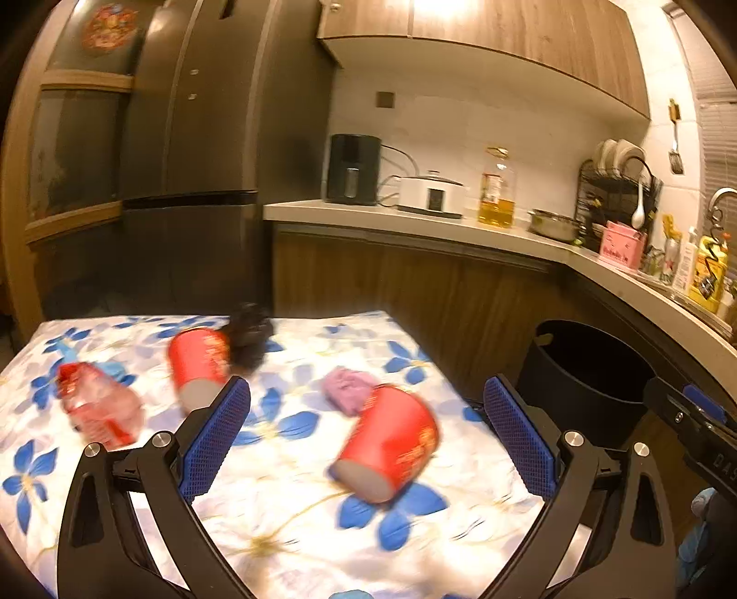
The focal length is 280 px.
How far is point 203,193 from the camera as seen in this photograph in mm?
739

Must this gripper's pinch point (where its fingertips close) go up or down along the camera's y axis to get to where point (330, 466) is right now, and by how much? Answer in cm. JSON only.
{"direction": "down", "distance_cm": 10.6}

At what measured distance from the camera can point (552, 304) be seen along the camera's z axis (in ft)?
2.649

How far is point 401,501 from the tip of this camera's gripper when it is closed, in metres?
0.145

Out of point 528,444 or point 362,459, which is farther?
point 362,459

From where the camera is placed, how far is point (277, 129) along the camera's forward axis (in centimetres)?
79.5

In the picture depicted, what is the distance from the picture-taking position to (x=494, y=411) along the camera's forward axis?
0.331 ft

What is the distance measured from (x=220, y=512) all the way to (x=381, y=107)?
1506 mm

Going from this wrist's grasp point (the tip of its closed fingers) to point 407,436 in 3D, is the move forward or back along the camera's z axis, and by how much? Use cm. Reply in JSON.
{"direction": "forward", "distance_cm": 7.2}

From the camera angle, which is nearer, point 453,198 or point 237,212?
point 237,212

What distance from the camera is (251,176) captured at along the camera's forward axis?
2.437 ft

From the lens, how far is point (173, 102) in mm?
630

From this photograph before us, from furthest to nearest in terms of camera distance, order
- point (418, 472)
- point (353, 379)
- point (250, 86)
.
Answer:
point (250, 86)
point (353, 379)
point (418, 472)

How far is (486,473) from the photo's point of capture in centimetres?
22.1

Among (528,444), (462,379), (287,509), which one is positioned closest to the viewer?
(528,444)

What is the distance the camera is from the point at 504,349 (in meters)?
0.898

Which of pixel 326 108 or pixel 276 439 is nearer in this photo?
pixel 276 439

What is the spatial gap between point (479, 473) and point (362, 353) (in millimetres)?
239

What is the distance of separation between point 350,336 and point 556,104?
155.4 cm

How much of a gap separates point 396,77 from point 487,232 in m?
0.984

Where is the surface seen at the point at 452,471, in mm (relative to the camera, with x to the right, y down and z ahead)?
(80, 159, 223)

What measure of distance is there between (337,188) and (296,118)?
33.5 centimetres

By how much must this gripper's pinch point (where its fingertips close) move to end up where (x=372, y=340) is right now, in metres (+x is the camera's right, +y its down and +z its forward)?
(0.010, 0.027, 0.319)

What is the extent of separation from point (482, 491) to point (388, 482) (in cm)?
10.8

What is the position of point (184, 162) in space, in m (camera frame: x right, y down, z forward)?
(-0.598, -0.455, 0.709)

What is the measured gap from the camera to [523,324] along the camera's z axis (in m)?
0.853

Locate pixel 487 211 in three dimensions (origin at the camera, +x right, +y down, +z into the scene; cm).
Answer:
(49.6, -37.1, 105.9)
